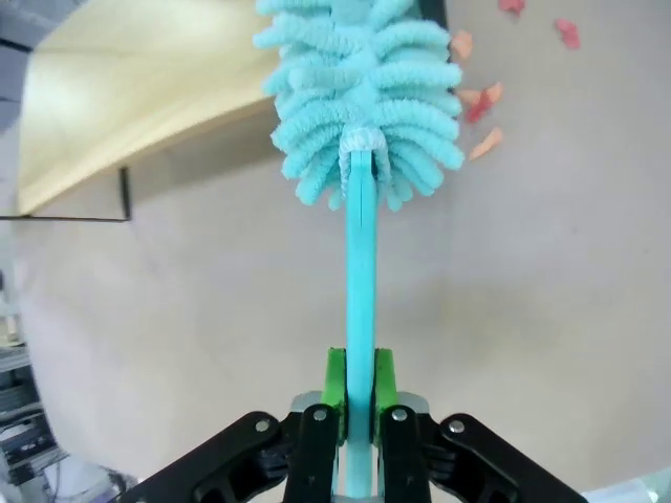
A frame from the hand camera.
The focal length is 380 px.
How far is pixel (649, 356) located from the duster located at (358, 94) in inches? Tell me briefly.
Roughly 13.6 in.
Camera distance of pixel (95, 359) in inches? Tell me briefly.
Around 22.2 in.
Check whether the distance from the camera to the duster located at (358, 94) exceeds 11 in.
No
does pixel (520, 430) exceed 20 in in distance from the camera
No
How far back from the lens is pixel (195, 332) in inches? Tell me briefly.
I'd estimate 18.0 in.
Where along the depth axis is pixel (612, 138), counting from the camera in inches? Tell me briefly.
Looks like 10.1 in.
